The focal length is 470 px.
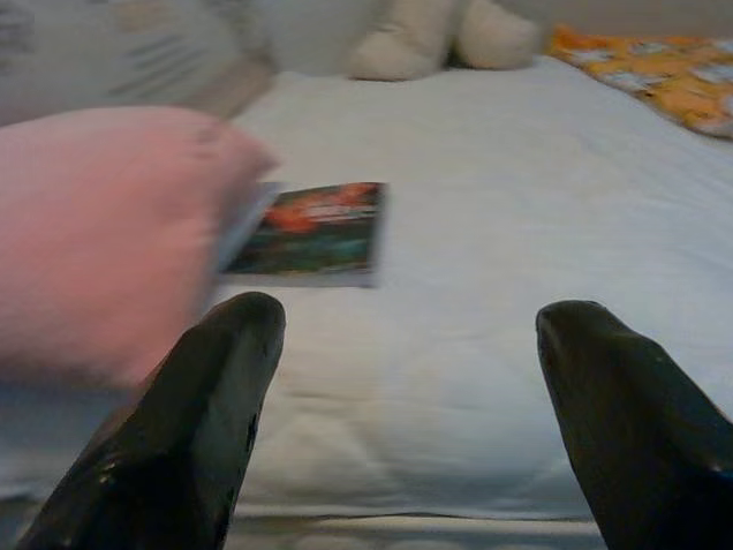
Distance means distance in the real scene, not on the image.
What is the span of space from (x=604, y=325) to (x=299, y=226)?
1.451ft

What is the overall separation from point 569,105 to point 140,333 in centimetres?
81.9

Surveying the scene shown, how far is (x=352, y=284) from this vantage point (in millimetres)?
422

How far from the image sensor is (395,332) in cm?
37.4

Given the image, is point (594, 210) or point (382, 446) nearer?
point (382, 446)

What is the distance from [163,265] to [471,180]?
1.284ft

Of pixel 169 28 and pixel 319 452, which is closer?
pixel 319 452

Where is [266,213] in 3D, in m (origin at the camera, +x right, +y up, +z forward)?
(-0.114, 0.069, 0.539)

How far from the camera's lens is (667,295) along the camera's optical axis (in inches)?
15.12

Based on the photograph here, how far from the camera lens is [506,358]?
349 millimetres

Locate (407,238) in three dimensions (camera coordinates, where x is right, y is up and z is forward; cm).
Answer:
(4.3, 3.8, 48.9)

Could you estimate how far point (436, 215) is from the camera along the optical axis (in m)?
0.53

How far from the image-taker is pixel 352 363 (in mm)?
357

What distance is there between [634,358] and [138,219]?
37.6 centimetres

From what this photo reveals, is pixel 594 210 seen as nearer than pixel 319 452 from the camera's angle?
No

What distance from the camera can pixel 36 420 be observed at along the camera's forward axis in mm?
364

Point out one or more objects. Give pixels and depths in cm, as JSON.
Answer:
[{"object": "book", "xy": [315, 228], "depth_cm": 49.8}]

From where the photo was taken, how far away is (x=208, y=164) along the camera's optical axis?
0.46m
